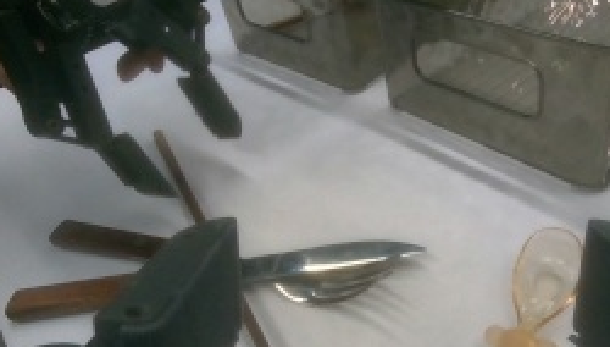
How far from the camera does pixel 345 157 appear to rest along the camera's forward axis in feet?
1.04

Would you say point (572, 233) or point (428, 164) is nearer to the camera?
point (572, 233)

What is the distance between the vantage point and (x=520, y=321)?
0.20m

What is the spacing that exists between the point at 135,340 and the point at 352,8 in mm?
303

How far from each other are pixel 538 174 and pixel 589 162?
1.23 inches

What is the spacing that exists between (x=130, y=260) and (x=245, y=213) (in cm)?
6.5

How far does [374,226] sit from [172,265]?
19.2 cm

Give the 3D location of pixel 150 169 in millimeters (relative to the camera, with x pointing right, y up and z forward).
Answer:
(-78, 1, 280)

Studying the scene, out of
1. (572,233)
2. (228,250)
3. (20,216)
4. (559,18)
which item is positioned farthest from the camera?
(559,18)

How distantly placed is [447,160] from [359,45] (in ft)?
0.35

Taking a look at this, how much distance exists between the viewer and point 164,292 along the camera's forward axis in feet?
0.24

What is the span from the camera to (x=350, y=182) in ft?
0.98

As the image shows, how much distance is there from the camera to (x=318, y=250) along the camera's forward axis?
25.0 cm

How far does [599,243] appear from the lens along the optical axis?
3.40 inches

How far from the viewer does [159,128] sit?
394 millimetres

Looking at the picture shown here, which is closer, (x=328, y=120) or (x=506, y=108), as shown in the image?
(x=506, y=108)

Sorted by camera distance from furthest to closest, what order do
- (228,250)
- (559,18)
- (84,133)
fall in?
1. (559,18)
2. (84,133)
3. (228,250)

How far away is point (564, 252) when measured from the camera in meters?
0.22

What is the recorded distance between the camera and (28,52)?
0.24 m

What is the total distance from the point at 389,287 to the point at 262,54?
26.3cm

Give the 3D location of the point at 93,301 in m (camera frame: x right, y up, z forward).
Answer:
(-0.100, -0.062, 0.260)

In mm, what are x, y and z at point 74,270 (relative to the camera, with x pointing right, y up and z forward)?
(-123, -52, 294)

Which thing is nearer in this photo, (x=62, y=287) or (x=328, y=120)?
(x=62, y=287)
